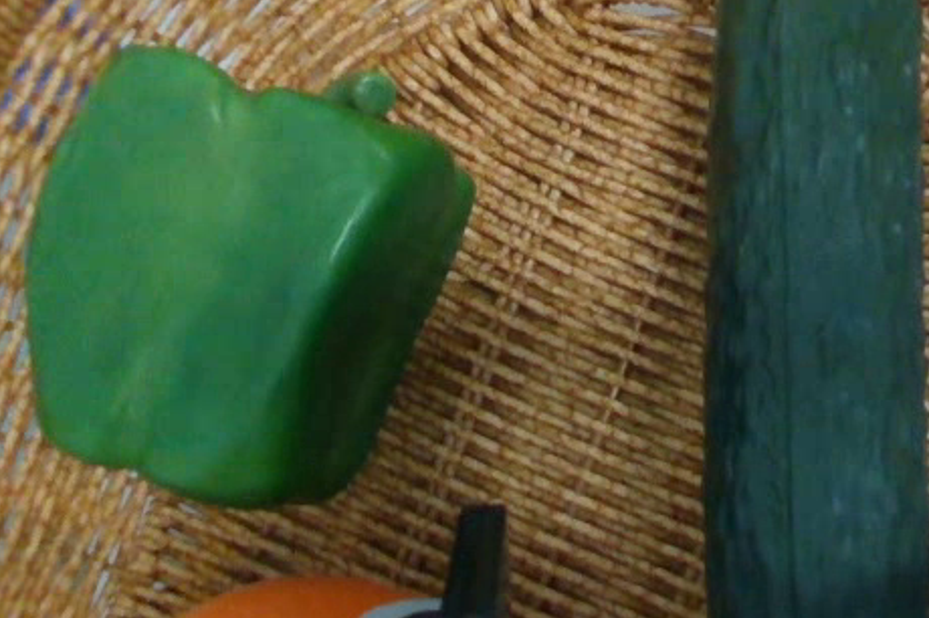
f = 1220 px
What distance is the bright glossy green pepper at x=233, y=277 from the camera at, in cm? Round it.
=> 21 cm.
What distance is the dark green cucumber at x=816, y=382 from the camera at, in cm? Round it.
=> 20 cm.
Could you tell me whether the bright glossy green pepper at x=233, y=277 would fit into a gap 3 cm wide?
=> Nope.
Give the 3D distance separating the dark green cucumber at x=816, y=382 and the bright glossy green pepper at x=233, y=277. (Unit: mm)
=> 98 mm.
